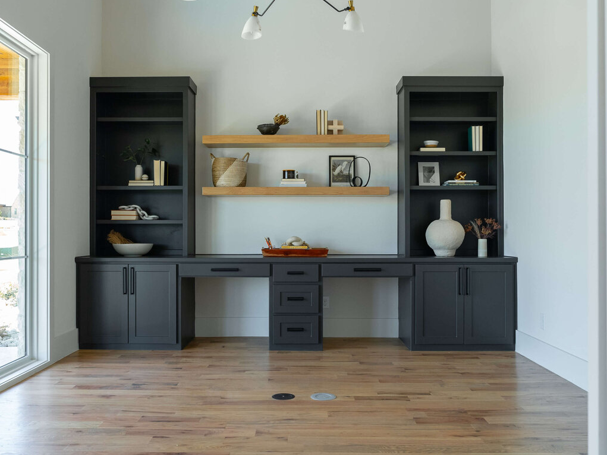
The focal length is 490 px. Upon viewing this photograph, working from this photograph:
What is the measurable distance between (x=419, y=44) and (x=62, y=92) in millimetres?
3315

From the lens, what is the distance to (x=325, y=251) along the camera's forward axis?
437 cm

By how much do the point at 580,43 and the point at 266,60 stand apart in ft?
8.84

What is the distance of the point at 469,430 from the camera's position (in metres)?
2.49

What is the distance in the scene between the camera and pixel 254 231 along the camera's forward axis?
4.76 metres

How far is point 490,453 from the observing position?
2.23 m

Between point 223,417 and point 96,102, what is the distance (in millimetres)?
3216

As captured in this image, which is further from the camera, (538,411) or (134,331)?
(134,331)

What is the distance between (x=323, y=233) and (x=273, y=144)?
99cm

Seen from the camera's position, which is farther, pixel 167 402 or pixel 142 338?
pixel 142 338

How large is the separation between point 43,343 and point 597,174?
12.8 ft

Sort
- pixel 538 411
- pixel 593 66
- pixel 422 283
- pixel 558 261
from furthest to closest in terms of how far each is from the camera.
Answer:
pixel 422 283
pixel 558 261
pixel 538 411
pixel 593 66

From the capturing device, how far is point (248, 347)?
14.1 feet

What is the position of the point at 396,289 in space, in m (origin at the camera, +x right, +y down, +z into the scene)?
(0.91, 0.61, 4.78)

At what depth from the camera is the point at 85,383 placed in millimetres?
3242

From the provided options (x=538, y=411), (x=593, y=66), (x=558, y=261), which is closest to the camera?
(x=593, y=66)

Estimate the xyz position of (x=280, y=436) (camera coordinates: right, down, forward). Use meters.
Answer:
(-0.12, 1.03, 2.40)

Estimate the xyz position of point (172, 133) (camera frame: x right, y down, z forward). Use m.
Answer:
(-1.30, -0.93, 4.76)

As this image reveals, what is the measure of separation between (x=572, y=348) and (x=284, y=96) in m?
3.26

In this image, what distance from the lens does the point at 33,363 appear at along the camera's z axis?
141 inches

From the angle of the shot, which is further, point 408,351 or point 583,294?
point 408,351

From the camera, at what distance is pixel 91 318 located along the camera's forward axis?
4176 millimetres

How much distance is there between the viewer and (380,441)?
2348 millimetres
